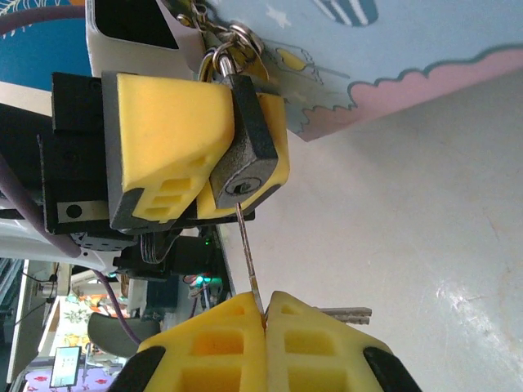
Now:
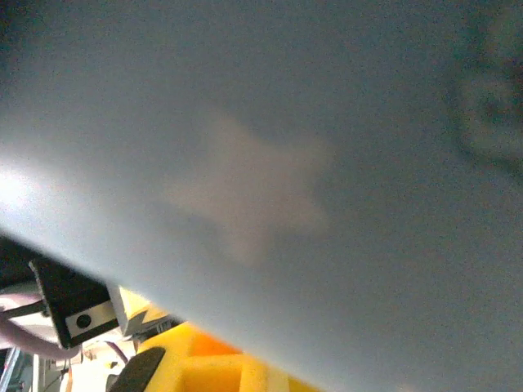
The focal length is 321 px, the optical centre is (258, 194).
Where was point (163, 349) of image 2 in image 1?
on the gripper
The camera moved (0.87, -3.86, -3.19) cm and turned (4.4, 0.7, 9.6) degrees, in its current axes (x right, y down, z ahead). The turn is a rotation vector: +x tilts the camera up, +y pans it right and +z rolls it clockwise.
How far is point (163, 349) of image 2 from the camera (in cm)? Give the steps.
Same point in image 1: it moves with the camera, so can't triangulate
Depth ≈ 6.2 cm
